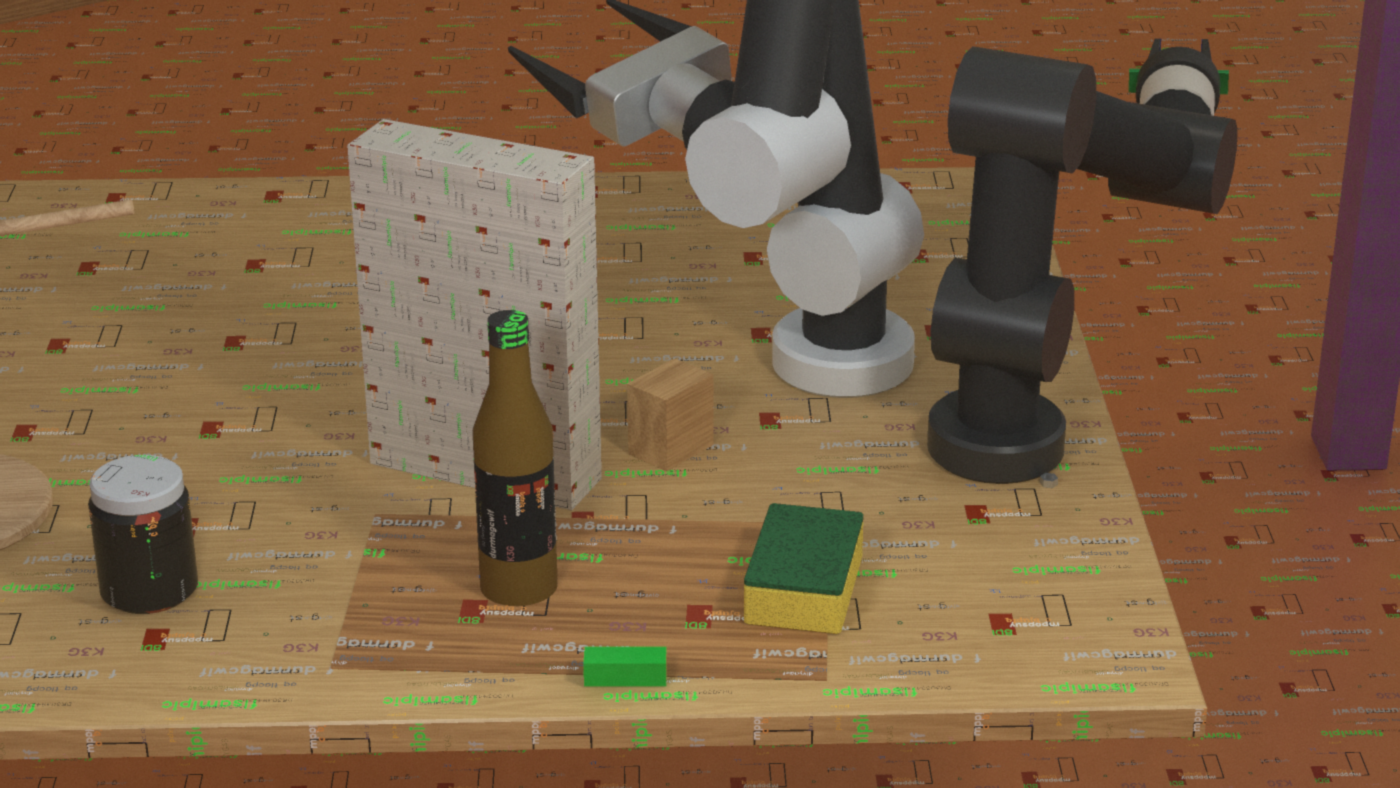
How far does the camera sit from the block @ 670,414?
I'd estimate 2.2 metres.
How far does the camera sit from the spot at pixel 675,431?
I'd estimate 2.2 metres.
How far does the camera sit from the spot at pixel 973,276?
I'd estimate 2.2 metres.
